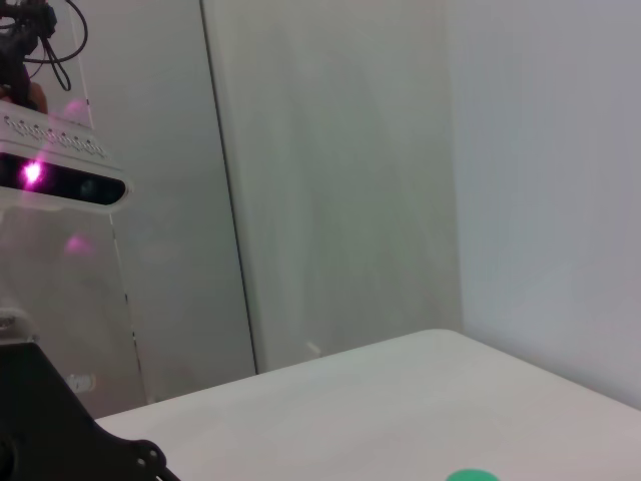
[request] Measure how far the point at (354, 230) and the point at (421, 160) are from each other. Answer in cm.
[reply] 28.1 cm.
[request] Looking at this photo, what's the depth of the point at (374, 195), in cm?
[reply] 111.7 cm.
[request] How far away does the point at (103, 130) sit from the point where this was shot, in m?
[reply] 1.661 m.
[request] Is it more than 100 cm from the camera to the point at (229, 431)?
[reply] No.
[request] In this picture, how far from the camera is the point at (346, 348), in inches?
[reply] 53.0 in.
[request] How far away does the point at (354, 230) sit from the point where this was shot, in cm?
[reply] 120.9 cm.
